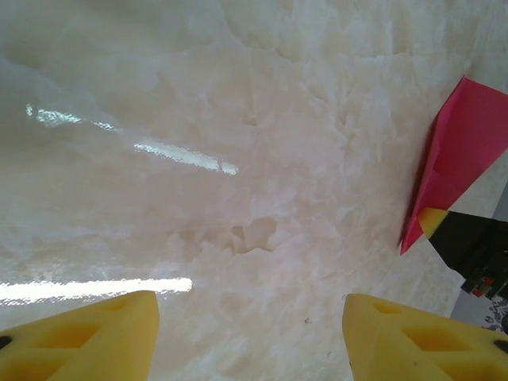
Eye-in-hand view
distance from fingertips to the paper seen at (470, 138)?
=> 335mm.
